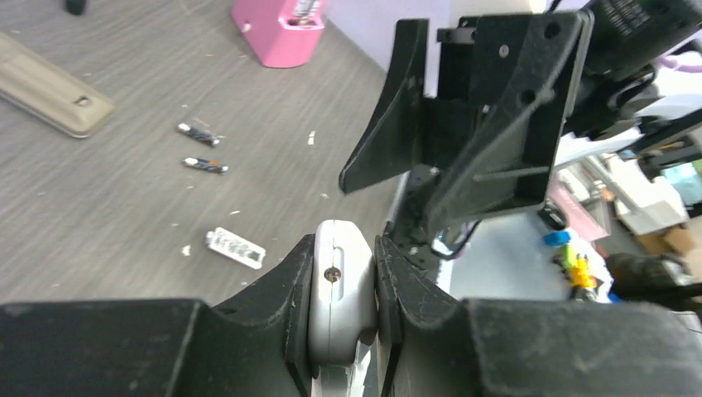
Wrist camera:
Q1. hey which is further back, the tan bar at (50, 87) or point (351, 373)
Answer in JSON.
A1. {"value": "tan bar at (50, 87)"}

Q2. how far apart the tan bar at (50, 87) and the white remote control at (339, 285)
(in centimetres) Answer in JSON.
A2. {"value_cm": 35.0}

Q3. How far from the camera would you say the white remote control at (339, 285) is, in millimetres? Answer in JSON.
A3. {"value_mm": 105}

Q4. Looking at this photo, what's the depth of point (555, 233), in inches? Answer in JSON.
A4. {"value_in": 29.7}

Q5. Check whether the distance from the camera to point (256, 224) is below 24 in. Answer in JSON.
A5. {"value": true}

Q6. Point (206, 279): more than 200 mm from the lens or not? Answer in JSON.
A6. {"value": true}

